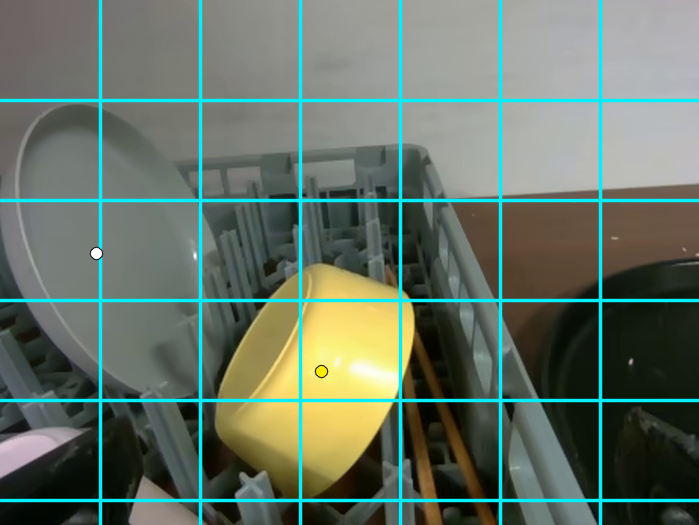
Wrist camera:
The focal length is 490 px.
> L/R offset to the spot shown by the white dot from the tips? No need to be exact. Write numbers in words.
left one hundred sixty-eight millimetres
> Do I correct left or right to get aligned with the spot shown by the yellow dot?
left
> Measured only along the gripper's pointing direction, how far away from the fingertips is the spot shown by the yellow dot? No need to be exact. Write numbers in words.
eighty-eight millimetres
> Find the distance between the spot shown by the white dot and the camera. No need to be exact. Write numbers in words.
two hundred eighty-six millimetres
